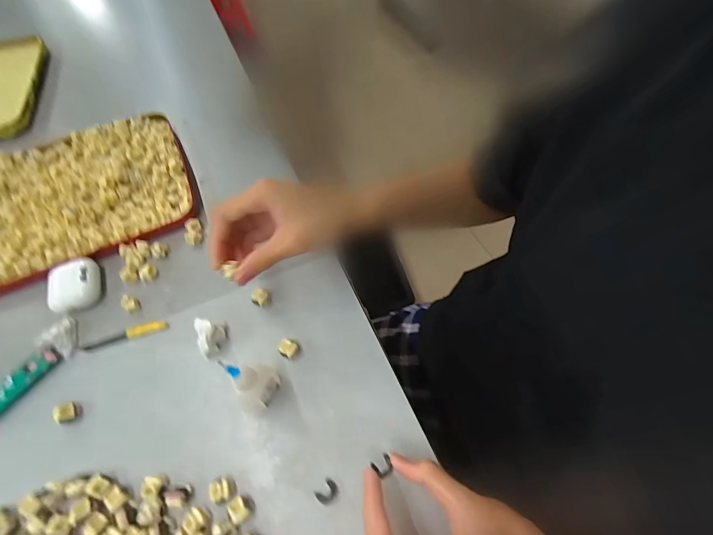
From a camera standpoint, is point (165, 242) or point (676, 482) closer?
point (165, 242)

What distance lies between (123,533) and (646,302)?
25.23 inches

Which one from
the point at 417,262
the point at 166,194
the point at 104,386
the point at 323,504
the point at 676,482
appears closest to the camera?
the point at 323,504

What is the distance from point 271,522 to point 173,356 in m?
0.165

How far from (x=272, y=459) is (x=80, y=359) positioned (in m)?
0.205

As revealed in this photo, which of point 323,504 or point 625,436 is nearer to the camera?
point 323,504

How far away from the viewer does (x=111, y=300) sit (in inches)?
14.16

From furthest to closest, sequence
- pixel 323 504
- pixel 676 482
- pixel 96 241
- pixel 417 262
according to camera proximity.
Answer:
pixel 417 262 → pixel 676 482 → pixel 96 241 → pixel 323 504

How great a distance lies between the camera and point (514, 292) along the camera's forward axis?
0.562m

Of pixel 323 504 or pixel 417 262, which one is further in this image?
pixel 417 262

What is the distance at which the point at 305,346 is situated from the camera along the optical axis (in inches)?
13.13

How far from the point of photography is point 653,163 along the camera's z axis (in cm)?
46.5

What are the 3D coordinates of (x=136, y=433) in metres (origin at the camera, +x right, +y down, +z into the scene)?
(-0.184, 0.139, 0.302)

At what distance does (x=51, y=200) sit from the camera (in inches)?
15.49

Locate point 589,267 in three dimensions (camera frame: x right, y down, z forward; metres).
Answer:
(0.340, 0.000, 0.526)

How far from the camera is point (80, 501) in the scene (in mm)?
266

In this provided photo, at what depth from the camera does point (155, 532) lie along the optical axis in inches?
10.01

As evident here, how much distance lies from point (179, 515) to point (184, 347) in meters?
0.134

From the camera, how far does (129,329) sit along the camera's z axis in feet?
1.132

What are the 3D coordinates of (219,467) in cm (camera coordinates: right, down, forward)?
(-10.9, 15.9, 28.7)

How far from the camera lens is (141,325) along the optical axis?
1.135ft

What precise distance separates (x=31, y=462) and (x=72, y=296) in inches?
5.61

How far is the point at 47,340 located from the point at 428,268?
70.0cm
